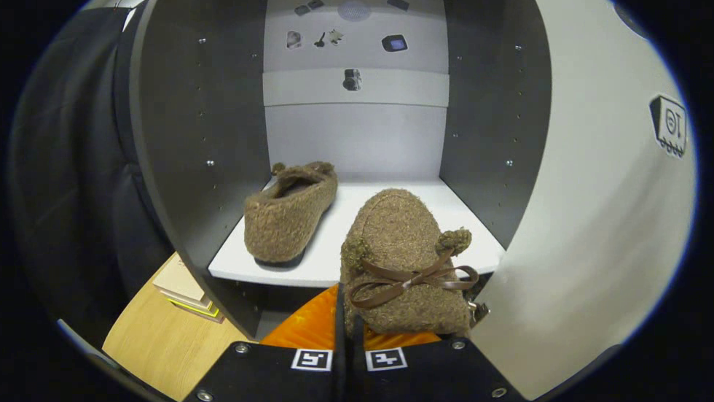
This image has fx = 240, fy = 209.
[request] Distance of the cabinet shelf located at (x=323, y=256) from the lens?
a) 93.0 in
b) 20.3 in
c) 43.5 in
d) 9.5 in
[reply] d
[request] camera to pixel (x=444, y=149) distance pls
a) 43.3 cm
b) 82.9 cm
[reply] a
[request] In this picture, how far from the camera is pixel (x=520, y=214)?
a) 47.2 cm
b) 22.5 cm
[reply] b
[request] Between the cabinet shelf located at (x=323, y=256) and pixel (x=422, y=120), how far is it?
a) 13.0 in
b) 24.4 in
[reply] a
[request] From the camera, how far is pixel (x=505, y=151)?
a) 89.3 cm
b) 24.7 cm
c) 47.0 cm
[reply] b
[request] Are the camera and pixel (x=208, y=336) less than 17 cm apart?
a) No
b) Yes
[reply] a
